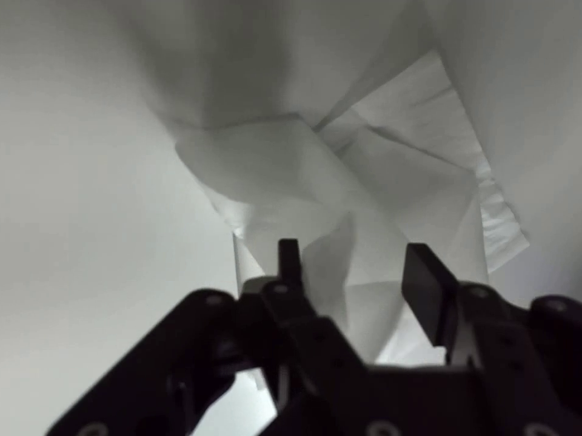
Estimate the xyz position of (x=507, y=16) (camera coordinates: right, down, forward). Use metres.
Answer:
(0.096, -0.090, 0.202)

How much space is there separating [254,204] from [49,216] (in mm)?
87

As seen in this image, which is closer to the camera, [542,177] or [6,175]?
[6,175]

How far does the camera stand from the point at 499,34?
0.207m

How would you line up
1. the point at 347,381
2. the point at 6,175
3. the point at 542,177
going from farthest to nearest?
the point at 542,177, the point at 6,175, the point at 347,381

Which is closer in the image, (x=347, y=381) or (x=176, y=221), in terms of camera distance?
(x=347, y=381)

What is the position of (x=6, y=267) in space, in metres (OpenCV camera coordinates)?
(-0.126, 0.022, 0.192)

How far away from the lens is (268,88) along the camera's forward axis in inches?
7.20

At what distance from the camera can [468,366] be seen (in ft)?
0.330

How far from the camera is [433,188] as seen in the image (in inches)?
9.13

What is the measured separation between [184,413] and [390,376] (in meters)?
0.044

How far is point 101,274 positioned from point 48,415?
119 millimetres

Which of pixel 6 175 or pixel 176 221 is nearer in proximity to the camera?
pixel 6 175

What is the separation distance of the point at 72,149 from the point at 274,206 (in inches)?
3.23

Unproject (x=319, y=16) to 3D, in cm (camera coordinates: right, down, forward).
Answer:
(1.1, -7.8, 17.2)

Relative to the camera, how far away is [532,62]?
22.4cm

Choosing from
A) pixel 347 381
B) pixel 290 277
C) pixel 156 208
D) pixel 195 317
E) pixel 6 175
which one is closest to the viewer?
pixel 347 381

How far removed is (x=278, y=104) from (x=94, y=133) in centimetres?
7.5

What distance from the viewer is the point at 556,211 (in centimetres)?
31.6

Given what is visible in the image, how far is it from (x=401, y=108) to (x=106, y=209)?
142mm

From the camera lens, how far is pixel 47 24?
0.142 metres

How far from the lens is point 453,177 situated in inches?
9.54

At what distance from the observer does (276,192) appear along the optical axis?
183mm
